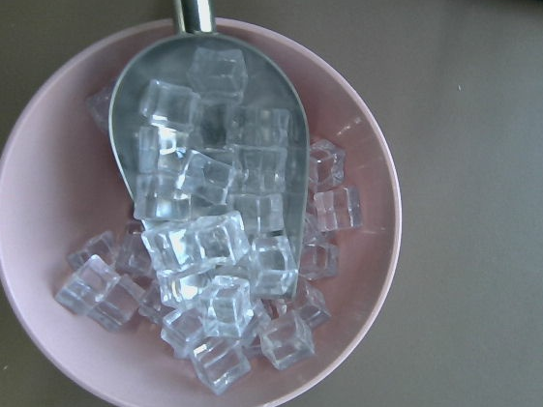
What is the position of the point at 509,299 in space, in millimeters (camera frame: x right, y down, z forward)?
(172, 69, 319)

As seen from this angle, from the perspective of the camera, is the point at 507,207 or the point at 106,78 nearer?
the point at 106,78

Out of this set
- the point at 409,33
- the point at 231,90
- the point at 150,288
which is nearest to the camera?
the point at 231,90

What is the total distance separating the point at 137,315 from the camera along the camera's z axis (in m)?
0.28

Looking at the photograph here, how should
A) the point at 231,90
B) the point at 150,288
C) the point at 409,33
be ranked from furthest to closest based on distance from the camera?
the point at 409,33 > the point at 150,288 > the point at 231,90

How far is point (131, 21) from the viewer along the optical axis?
31.2 centimetres

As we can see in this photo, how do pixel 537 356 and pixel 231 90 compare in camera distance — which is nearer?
pixel 231 90

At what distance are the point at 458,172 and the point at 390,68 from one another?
3.47 inches

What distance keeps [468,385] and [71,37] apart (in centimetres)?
37.6

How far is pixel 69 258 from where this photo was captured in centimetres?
26.3

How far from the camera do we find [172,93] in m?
0.22

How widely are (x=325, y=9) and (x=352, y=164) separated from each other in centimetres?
12.5

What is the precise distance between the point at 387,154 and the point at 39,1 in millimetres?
263

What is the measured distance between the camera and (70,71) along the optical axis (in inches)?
8.55

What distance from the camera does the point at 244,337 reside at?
0.24 metres

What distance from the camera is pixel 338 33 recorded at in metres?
0.31

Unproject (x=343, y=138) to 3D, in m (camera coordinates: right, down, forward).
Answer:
(0.041, -0.037, 0.254)

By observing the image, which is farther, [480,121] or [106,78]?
[480,121]

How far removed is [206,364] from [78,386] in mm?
138

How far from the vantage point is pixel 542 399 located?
0.32 metres

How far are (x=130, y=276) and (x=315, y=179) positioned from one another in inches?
4.87

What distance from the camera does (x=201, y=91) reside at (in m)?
0.23

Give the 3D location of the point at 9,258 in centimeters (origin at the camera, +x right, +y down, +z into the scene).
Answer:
(-13.0, 2.7, 22.4)
